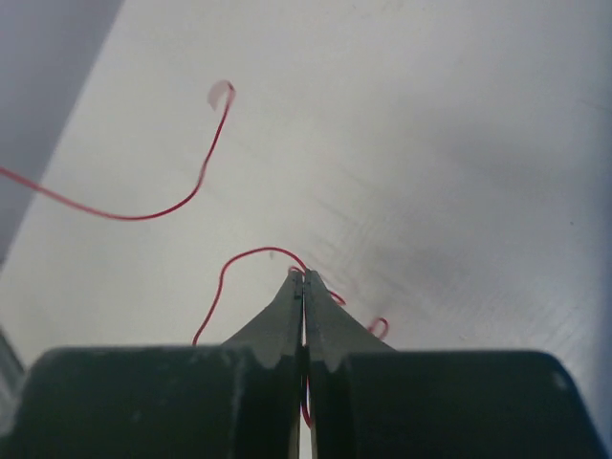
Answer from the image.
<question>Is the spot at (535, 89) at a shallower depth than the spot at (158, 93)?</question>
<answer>Yes</answer>
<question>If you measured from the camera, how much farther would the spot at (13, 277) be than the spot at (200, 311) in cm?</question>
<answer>12.0</answer>
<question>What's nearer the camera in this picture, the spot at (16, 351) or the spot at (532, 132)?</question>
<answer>spot at (532, 132)</answer>
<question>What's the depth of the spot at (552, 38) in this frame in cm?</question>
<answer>20.0</answer>
